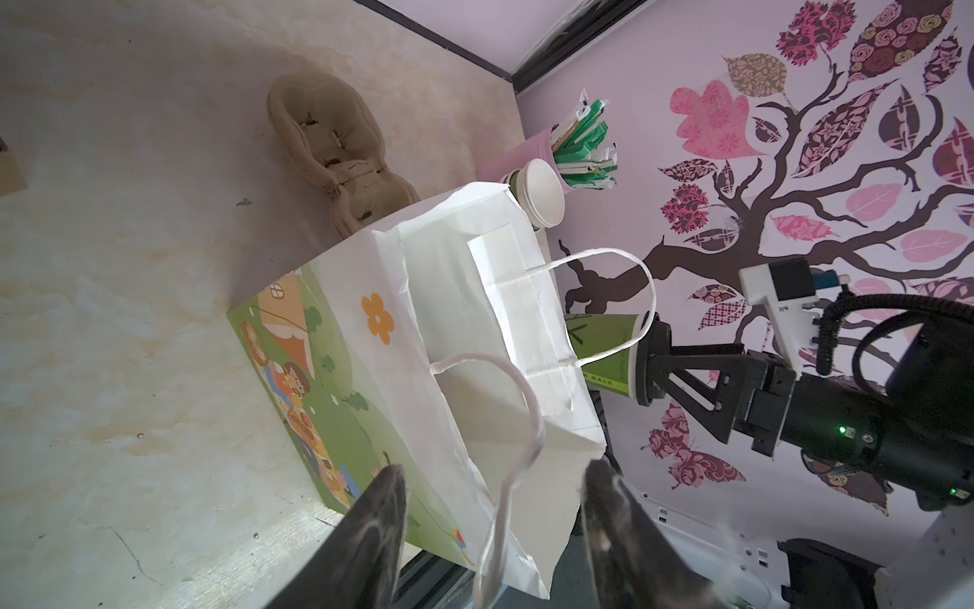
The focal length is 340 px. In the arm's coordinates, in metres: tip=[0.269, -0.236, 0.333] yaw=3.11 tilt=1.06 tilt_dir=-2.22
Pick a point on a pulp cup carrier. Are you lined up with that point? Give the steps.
Pulp cup carrier: pixel (338, 153)
Where the gripper would land if it went straight down: (228, 438)
Error right in the picture ≈ 0.041 m
Error up in the picture ≈ 0.292 m
Picture right, in the arm's axes = (cos(yaw), sin(yaw)) = (cos(3.11), sin(3.11)) = (-1.000, 0.032)
Picture up, in the arm's axes = (-sin(yaw), cos(yaw)) = (-0.032, -1.000)
Move = error right · picture right + error up · picture up = 0.041 · (-1.000, 0.032) + 0.292 · (-0.032, -1.000) = (-0.050, -0.291) m
New position = tip + move = (0.269, -0.236) + (-0.050, -0.291) = (0.219, -0.527) m
Distance to move = √((-0.050)² + (-0.291)²) = 0.295 m
Lined up (within 0.02 m)? 0.295 ≥ 0.02, so no
